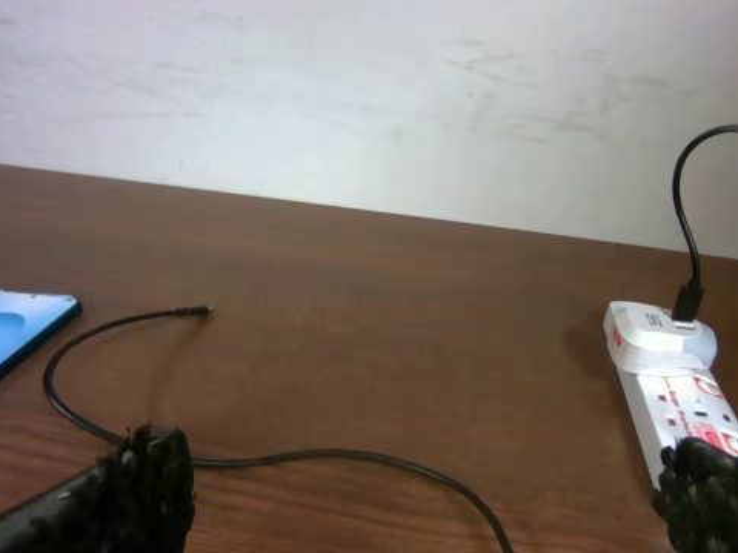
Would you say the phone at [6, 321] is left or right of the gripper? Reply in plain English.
From the hand's current position, the phone at [6, 321] is to the left.
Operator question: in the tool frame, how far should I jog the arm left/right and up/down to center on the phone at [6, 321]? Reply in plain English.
To line the gripper up with the phone at [6, 321] in its own frame, it should move 12.4 in to the left and 4.3 in down.
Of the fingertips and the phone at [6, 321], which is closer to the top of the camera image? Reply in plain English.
The phone at [6, 321] is nearer the top of the camera image than the fingertips.
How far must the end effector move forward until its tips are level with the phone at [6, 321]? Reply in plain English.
The fingertips would come level with the phone at [6, 321] after a forward move of 9.5 in.
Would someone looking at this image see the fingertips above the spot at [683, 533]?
Yes.
